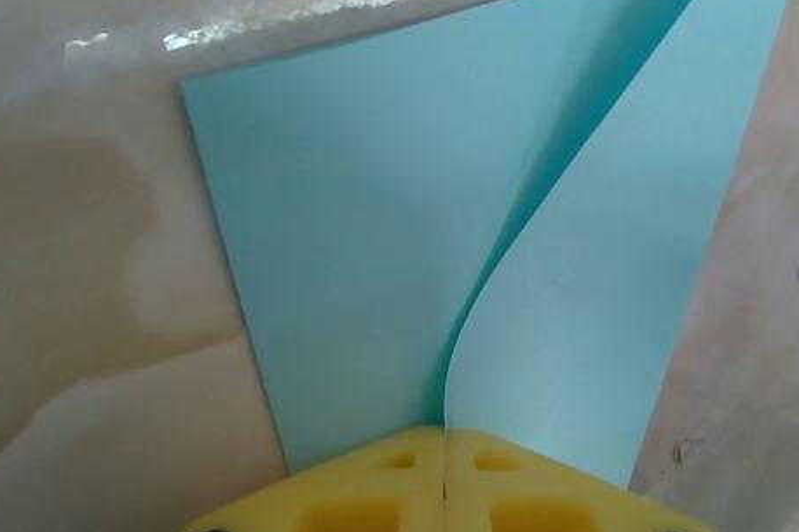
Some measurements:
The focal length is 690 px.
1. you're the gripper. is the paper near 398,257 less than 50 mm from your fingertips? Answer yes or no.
Yes.
